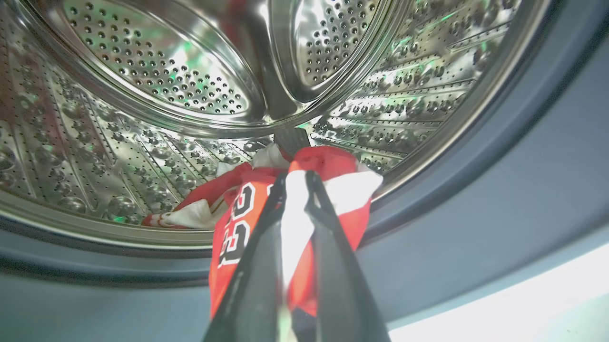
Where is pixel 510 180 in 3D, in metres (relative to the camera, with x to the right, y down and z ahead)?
(0.124, 0.009, 0.137)

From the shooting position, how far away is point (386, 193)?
0.709ft

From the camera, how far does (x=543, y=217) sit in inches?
4.62

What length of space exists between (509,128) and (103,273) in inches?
10.86

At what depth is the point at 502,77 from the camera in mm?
150

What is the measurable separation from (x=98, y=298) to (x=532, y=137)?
0.273m

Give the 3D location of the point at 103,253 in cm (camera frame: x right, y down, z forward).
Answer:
(-13.7, 6.1, 15.8)

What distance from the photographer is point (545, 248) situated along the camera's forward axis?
114 millimetres

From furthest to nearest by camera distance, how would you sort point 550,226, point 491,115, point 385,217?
point 385,217
point 491,115
point 550,226

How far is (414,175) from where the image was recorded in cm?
20.3

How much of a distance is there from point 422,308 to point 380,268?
0.039 metres

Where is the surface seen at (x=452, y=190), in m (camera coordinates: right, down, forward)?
(0.109, 0.019, 0.170)

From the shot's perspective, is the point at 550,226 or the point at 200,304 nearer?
the point at 550,226

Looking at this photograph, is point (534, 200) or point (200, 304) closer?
point (534, 200)

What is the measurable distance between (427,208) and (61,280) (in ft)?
0.798

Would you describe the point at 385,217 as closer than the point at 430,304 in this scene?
No

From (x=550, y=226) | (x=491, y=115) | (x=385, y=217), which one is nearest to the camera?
(x=550, y=226)

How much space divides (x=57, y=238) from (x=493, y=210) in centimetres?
27.2

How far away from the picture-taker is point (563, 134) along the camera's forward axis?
113 millimetres

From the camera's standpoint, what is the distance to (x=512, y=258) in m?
0.126

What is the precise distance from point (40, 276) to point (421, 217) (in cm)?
24.4

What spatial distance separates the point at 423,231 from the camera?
175mm

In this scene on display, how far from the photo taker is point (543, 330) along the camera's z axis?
6.60 inches
